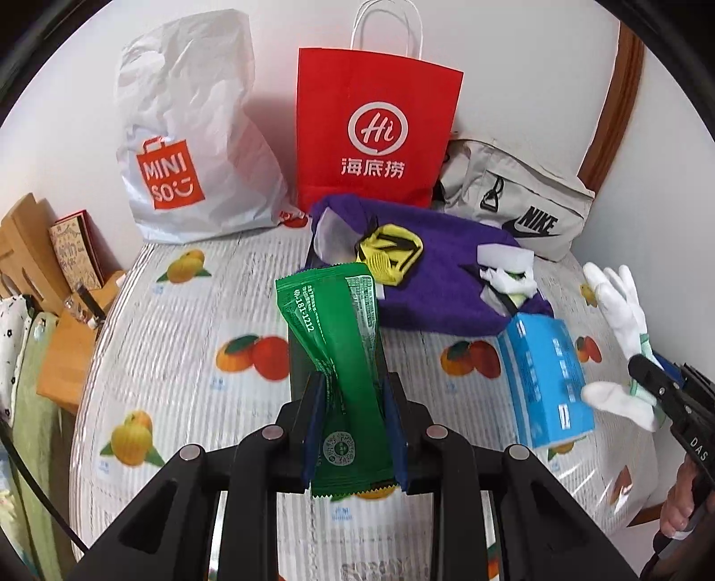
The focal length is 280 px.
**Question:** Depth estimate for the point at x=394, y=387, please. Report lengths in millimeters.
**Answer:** 106 millimeters

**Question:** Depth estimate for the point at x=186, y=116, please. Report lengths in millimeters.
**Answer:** 199 millimeters

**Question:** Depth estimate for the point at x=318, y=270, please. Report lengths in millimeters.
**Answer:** 152 millimeters

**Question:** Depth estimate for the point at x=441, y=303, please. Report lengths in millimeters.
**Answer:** 336 millimeters

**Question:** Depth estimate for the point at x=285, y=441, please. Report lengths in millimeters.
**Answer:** 76 millimeters

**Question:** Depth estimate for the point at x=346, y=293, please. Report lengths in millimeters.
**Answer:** 139 millimeters

